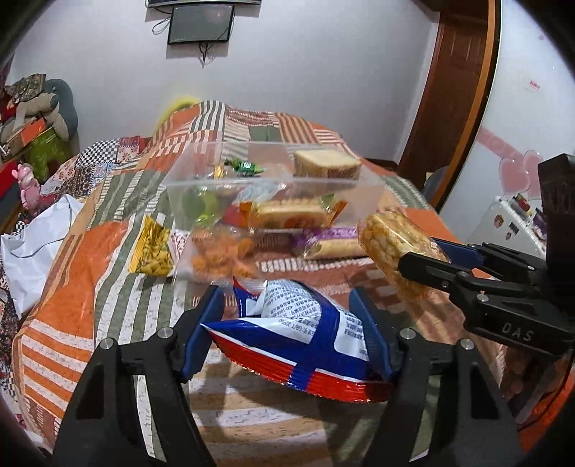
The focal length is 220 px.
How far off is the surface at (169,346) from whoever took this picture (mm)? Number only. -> 64
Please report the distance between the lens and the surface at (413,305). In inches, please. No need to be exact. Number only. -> 7
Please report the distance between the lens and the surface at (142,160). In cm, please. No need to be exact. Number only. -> 45
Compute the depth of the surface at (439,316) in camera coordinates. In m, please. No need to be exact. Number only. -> 0.17
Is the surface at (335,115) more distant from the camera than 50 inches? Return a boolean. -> true
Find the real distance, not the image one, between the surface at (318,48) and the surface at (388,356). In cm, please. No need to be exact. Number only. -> 180
